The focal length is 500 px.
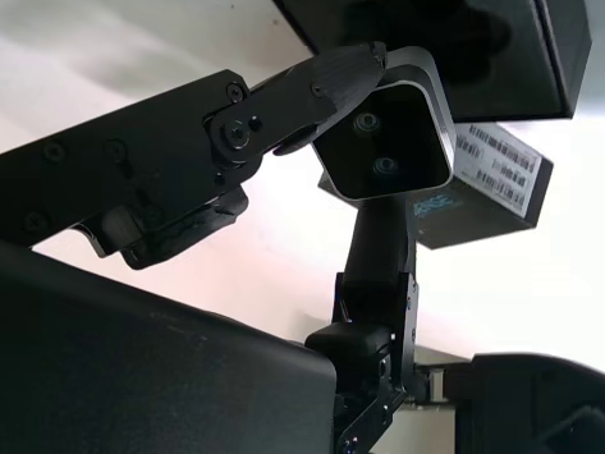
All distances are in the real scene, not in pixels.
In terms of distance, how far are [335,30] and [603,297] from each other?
1.066ft

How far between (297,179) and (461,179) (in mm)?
196

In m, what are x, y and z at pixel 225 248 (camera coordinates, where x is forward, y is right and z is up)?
(0.767, -0.117, -0.033)

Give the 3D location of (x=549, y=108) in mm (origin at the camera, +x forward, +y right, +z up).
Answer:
(175, 86, 41)

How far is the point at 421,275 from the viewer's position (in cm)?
51.4

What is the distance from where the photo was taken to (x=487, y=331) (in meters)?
0.597

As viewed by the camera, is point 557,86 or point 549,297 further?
point 549,297

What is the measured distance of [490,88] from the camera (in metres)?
0.179

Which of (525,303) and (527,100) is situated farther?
(525,303)

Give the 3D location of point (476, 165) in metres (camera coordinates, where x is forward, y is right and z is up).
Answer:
(0.248, 0.086, 0.030)

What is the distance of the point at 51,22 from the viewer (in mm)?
346

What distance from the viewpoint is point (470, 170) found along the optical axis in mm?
247

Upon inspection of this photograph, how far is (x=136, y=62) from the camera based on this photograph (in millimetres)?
348

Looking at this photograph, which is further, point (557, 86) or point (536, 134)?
point (536, 134)

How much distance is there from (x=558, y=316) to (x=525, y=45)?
0.373 metres

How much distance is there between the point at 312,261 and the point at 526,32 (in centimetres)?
49.2

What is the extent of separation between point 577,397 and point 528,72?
0.498ft

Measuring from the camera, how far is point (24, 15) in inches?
13.96

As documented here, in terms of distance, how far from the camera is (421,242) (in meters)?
0.332

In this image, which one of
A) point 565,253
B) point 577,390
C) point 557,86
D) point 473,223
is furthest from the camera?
point 565,253

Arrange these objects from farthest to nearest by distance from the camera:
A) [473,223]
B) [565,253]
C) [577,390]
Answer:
[565,253] → [473,223] → [577,390]

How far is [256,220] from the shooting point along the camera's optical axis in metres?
0.573
